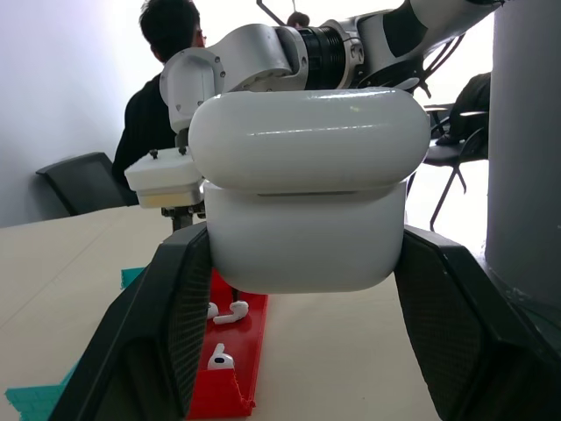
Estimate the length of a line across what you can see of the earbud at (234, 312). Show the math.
Actual size: about 3.0 cm
Endpoints: (220, 324), (246, 303)
Size in the image = sqrt((246 - 220)^2 + (324 - 303)^2) = 33 px
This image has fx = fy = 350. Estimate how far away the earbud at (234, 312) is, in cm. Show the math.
Distance = focal length * actual size / size in the image = 350 * 3.0 / 33 = 31.8 cm
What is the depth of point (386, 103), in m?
0.074
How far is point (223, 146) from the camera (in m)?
0.074
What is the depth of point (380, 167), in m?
0.074
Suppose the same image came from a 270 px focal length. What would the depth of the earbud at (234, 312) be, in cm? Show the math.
Distance = focal length * actual size / size in the image = 270 * 3.0 / 33 = 24.5 cm
